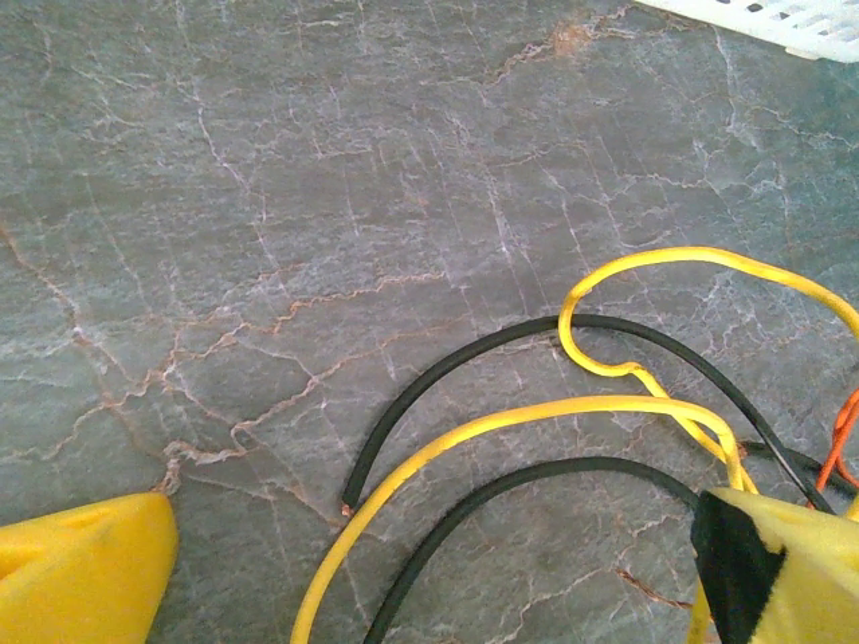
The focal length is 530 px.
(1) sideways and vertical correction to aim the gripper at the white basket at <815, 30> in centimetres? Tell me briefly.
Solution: 12.0 centimetres right and 8.3 centimetres up should do it.
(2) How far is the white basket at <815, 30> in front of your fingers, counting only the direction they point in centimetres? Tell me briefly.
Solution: Still 12.0 centimetres.
